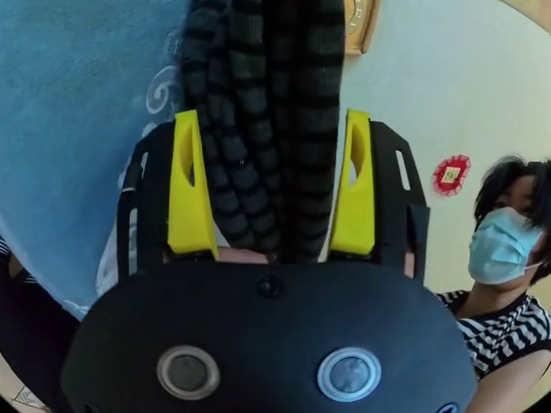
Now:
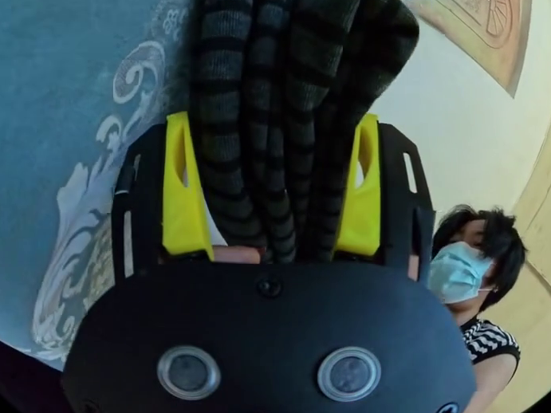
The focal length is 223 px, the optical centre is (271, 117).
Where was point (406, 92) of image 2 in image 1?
[447, 53]
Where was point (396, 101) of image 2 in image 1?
[439, 64]
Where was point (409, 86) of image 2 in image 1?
[450, 46]
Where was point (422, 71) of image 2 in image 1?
[460, 28]
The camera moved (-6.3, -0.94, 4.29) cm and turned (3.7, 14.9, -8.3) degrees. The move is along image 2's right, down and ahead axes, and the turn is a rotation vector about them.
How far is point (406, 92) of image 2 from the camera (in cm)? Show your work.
Match in image 1: (447, 53)
Lens distortion: too large to triangulate
Depth: about 110.8 cm
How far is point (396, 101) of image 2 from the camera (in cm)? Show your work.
Match in image 1: (439, 64)
Lens distortion: too large to triangulate
Depth: about 111.7 cm
